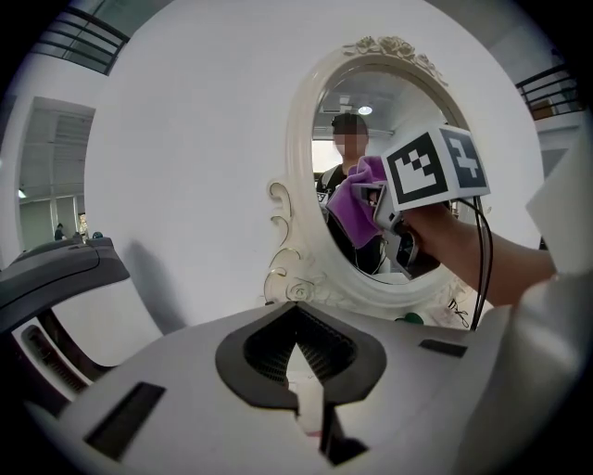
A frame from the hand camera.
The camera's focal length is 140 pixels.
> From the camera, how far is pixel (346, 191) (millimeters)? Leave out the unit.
248
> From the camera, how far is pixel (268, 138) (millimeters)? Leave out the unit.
231
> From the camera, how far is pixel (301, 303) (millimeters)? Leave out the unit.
99
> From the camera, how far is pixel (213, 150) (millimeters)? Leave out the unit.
252
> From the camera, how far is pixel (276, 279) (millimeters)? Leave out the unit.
285
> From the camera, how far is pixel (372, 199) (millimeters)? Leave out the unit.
182
